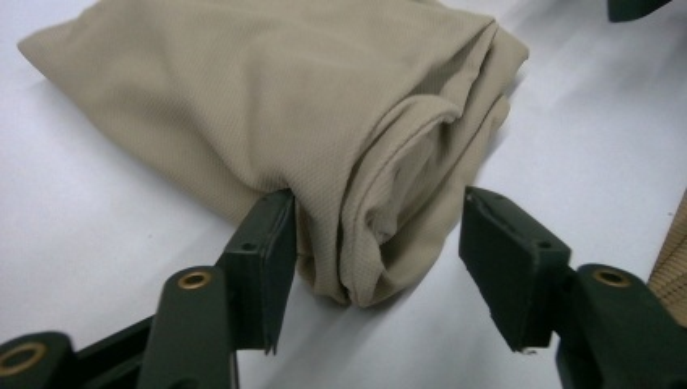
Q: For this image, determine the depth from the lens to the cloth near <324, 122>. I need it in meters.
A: 0.092m
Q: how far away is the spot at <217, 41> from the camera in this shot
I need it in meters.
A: 0.118m
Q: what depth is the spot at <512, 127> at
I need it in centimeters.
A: 17.1cm
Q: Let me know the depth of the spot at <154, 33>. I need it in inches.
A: 4.9in
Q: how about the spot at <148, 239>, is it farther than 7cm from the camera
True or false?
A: true
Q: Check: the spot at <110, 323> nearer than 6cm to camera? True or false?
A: false
